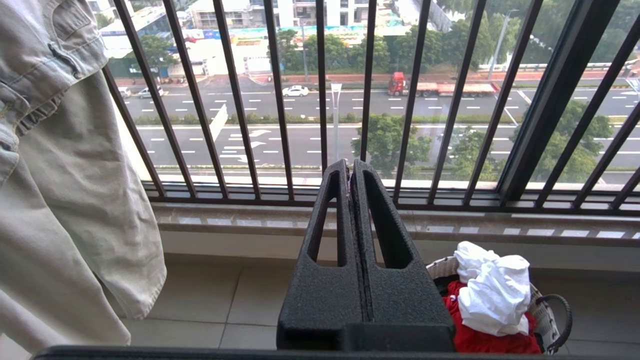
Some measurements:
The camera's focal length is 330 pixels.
Which one is more in the foreground, pixel (488, 28) or pixel (252, 269)? pixel (488, 28)
What's the distance to pixel (202, 161) from the camera position (meters)? Digits only. 1.235
Depth ordering question: pixel (182, 208) in front of pixel (219, 78) relative to the camera? (Y/N) N
